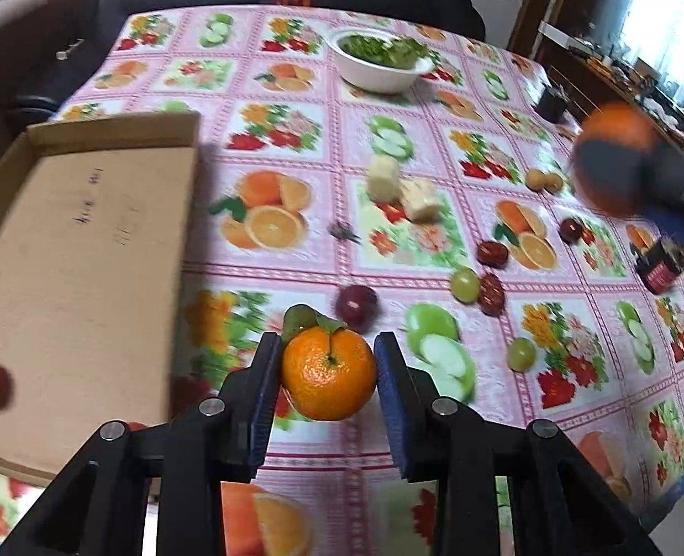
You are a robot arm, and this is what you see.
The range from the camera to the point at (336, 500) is 15.4 cm.
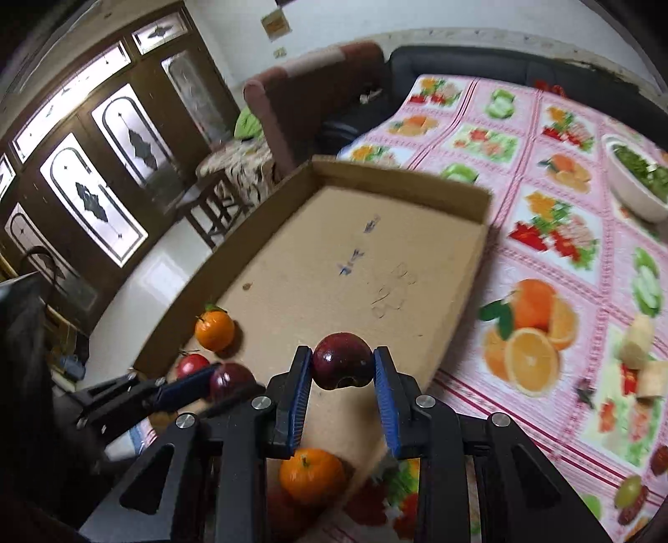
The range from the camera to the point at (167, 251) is 217.4 cm.
